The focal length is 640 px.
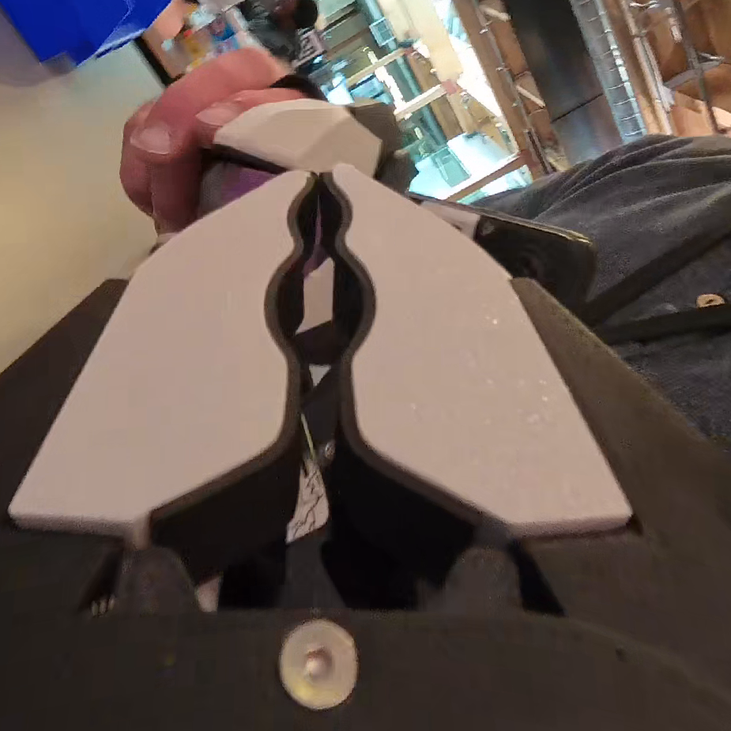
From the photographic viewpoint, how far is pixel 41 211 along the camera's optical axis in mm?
416

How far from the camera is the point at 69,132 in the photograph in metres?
0.500

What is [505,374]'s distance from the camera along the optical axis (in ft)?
0.269

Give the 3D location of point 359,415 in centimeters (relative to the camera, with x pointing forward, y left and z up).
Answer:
(7.7, 0.1, -0.4)

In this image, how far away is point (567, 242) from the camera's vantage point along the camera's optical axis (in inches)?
9.75

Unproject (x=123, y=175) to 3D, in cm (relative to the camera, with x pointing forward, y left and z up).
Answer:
(24.0, 9.8, 7.8)

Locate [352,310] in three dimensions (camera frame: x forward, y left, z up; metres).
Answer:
(0.101, 0.003, 0.010)

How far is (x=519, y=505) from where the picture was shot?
0.070 metres

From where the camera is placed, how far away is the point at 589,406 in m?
0.079

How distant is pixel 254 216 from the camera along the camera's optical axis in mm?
104

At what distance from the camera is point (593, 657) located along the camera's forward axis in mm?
57

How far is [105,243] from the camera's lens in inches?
19.11
